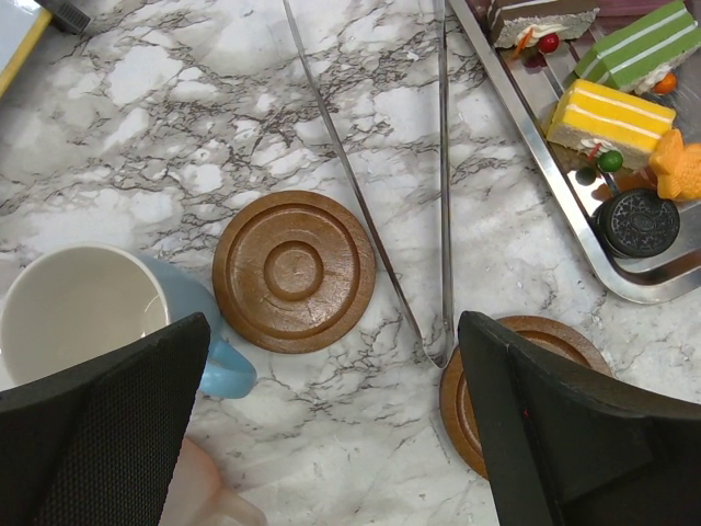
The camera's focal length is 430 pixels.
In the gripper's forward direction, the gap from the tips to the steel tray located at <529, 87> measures 208 millimeters.
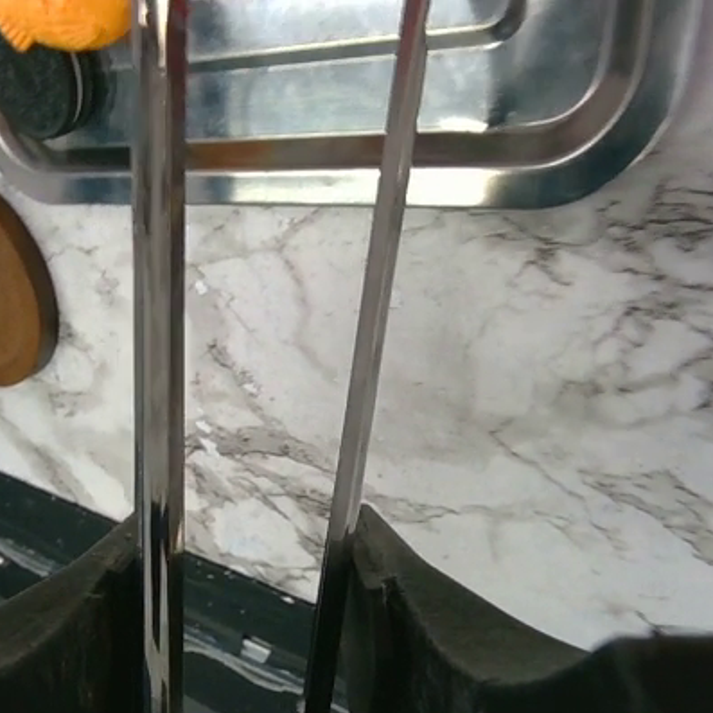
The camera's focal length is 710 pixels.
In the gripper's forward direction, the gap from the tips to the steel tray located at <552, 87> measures 108 millimeters.
